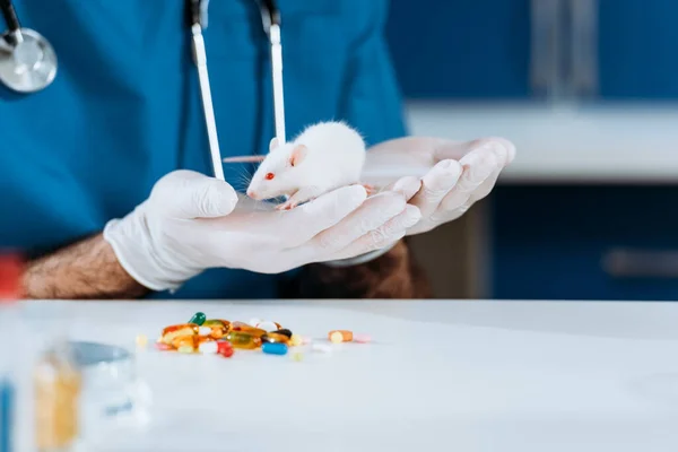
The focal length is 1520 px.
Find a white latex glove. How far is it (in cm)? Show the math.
Pixel: (249, 229)
Edge pixels: (106, 238), (418, 218)
Span in the image = √((418 - 106)² + (238 - 218)²) = 313 px
Actual span ≈ 20.0 cm
Distance from the camera = focal length · actual span / span in the image = 1520 · 20.0 / 313 = 97.1 cm
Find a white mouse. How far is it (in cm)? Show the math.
Pixel: (309, 164)
Edge pixels: (248, 187), (364, 145)
Span in the image = √((364 - 248)² + (187 - 145)²) = 123 px
Actual span ≈ 7.7 cm
Distance from the camera = focal length · actual span / span in the image = 1520 · 7.7 / 123 = 95.2 cm
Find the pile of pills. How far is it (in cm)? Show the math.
Pixel: (241, 337)
Edge pixels: (137, 337), (367, 339)
Span in the image = √((367 - 137)² + (339 - 337)²) = 230 px
Actual span ≈ 12.8 cm
Distance from the camera = focal length · actual span / span in the image = 1520 · 12.8 / 230 = 84.6 cm
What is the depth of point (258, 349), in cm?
84.3
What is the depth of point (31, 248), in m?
1.14
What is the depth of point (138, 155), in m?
1.14
